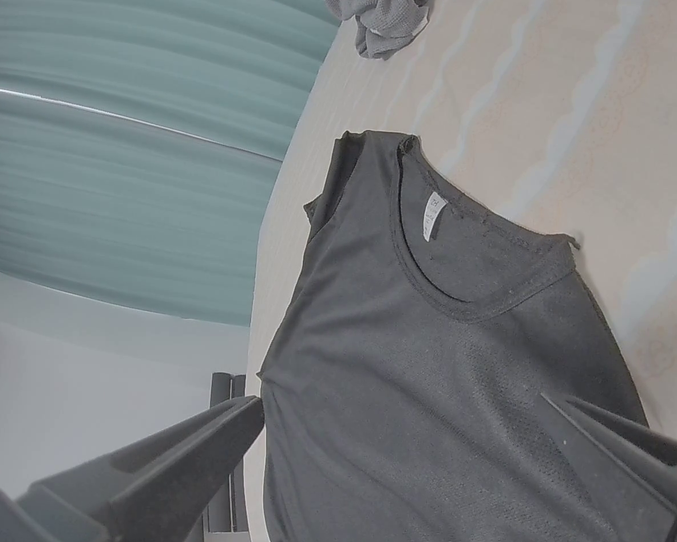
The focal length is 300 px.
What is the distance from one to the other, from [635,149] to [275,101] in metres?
1.667

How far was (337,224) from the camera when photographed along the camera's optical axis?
0.368 meters

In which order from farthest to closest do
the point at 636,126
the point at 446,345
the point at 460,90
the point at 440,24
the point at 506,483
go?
the point at 440,24 > the point at 460,90 > the point at 446,345 > the point at 506,483 > the point at 636,126

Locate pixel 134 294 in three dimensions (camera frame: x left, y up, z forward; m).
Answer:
(1.683, -0.202, 2.241)

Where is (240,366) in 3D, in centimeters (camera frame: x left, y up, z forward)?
(85.1, -81.2, 248.9)

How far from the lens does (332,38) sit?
123.4 centimetres

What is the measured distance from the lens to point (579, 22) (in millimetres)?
97

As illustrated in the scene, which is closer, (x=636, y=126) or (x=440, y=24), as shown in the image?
(x=636, y=126)

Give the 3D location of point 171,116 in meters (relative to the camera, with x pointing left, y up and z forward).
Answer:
(0.926, 0.802, 1.404)

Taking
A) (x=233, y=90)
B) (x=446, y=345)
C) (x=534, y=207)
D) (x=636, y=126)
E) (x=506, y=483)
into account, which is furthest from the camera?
(x=233, y=90)

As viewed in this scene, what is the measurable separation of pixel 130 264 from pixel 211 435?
8.281 ft

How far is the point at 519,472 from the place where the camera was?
9.9cm

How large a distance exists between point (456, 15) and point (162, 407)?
8.769 feet

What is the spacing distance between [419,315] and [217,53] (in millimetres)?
1639

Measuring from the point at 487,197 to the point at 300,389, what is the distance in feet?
1.167

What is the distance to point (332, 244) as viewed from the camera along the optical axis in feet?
1.204

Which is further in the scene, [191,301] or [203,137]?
[191,301]

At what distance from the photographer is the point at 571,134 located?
107mm

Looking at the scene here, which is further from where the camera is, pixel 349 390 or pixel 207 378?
pixel 207 378

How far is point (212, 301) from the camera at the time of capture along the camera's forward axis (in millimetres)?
2489

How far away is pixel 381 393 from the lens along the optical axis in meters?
0.216

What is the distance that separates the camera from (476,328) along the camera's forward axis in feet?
0.468

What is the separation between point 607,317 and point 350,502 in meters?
0.252
